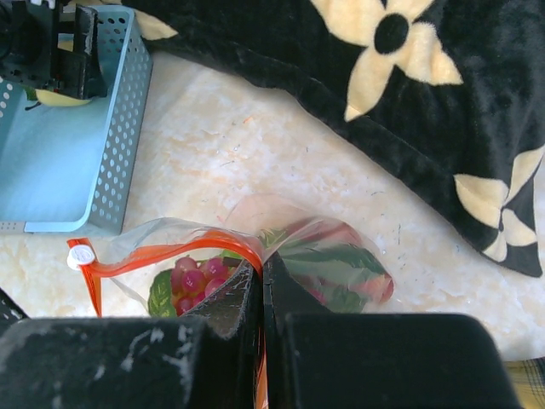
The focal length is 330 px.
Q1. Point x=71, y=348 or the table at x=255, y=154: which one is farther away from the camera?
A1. table at x=255, y=154

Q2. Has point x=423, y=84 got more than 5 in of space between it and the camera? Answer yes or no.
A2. yes

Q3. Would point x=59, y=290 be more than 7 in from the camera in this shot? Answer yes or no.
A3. yes

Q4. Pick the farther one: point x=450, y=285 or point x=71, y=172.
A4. point x=71, y=172

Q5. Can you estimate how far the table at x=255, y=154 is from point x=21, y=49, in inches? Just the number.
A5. 10.5

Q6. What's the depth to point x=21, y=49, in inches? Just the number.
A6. 13.1

